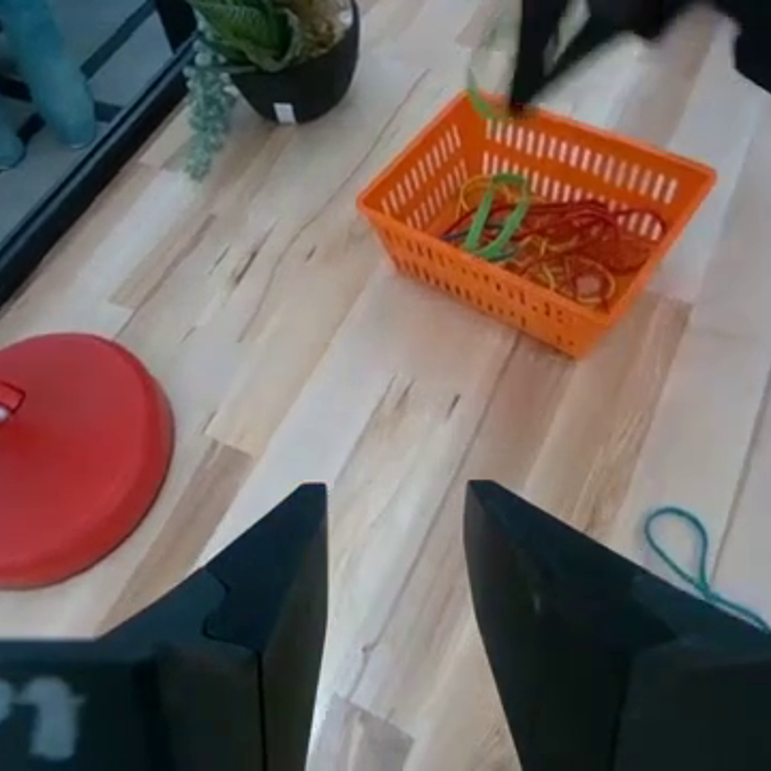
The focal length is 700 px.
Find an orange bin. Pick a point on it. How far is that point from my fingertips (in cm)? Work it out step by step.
Where the fingertips would meet: pixel (403, 513), depth ≈ 11.0 cm
Orange bin: pixel (506, 303), depth ≈ 36.1 cm
Ahead = object depth - fingertip depth = 36.1 - 11.0 = 25.1 cm
Right of the fingertips ≈ 7.7 cm
Down from the fingertips ≈ -6.6 cm
Straight-line distance = sqrt(ahead^2 + right^2 + down^2) = sqrt(25.1^2 + 7.7^2 + (-6.6)^2) = 27.1 cm
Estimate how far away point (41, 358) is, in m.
0.399
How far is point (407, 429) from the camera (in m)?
0.366
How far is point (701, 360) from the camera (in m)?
0.356
